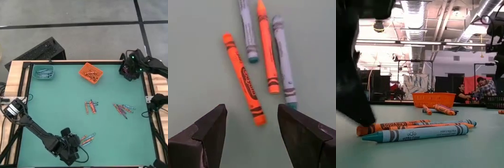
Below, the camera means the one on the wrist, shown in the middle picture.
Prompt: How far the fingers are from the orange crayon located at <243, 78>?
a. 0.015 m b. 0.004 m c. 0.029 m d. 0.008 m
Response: c.

